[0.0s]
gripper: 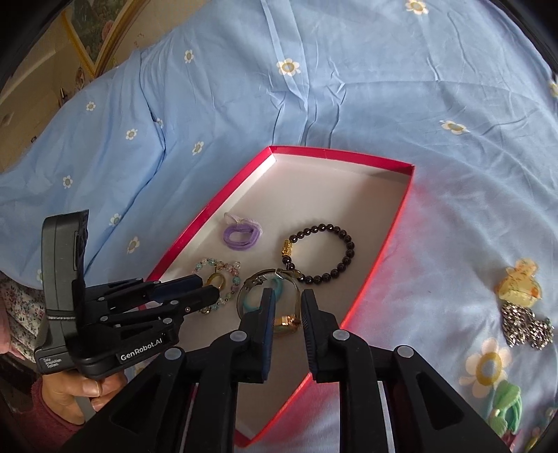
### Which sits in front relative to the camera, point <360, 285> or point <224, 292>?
point <360, 285>

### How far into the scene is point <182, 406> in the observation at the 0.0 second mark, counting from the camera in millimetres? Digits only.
52

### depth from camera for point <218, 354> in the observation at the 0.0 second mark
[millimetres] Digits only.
67

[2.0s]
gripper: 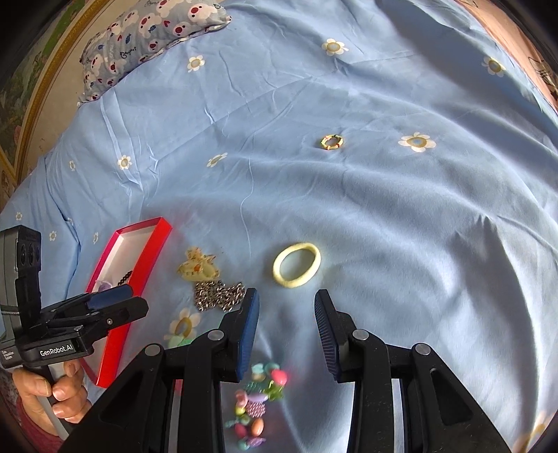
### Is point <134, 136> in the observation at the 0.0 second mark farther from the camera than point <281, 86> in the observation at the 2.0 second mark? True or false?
true

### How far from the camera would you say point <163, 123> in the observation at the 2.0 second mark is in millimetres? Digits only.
425

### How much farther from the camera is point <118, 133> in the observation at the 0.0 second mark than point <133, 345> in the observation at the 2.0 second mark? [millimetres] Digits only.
354

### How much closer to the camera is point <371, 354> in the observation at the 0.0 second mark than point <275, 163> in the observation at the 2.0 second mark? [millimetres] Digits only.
202

